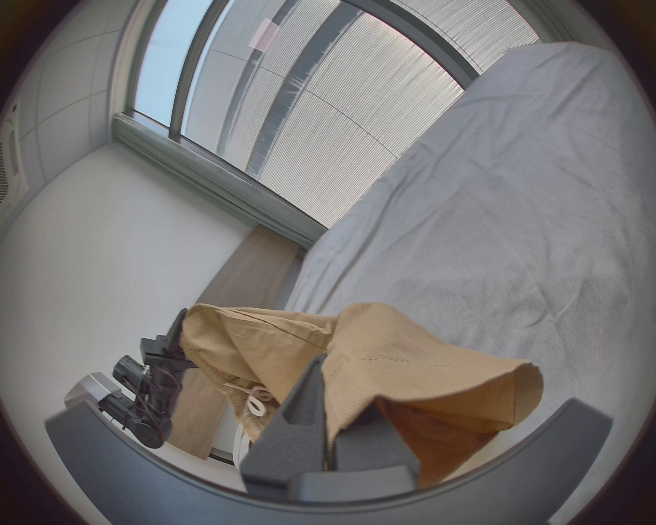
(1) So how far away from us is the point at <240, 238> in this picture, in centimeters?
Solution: 130.2 cm
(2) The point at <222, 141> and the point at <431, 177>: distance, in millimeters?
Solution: 1468 mm
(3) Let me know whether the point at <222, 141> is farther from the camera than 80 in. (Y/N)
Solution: N
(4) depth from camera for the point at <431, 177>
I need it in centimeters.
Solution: 43.7 cm
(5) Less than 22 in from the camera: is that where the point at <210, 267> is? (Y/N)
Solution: N
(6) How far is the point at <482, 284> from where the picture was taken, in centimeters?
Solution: 19.2 cm
